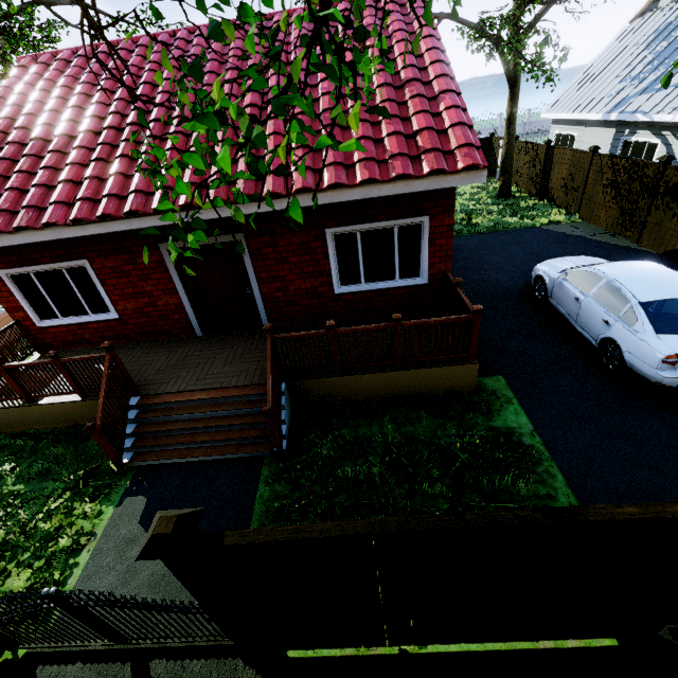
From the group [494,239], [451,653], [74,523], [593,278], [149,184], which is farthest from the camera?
[494,239]

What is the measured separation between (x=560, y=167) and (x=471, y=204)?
3.69 m

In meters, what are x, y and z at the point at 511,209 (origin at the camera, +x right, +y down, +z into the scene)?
(7.80, -5.88, 15.36)

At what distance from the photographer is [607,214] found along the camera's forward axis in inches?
476

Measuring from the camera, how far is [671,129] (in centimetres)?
1134

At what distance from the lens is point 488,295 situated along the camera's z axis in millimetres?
9414

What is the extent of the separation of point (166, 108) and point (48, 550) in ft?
27.2

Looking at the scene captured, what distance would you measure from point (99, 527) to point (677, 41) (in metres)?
22.3

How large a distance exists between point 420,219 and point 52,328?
8.70 metres

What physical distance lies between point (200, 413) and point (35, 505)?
2.87 metres

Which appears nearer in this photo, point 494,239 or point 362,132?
point 362,132

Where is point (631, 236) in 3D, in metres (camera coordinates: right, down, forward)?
(9.61, -3.35, 11.12)

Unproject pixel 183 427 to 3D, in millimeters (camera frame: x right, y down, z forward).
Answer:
(-2779, 1584, 6070)

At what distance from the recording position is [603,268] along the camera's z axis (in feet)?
22.5

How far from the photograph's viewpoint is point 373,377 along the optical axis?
20.3 feet

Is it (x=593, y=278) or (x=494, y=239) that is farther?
(x=494, y=239)

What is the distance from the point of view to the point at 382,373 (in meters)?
6.14

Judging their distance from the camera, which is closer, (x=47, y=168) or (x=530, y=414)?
(x=530, y=414)

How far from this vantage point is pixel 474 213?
14.9 m

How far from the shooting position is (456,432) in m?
5.66

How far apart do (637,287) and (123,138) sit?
10.2 meters

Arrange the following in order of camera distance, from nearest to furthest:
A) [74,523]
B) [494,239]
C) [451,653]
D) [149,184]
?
[451,653]
[74,523]
[149,184]
[494,239]

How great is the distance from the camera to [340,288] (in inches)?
291
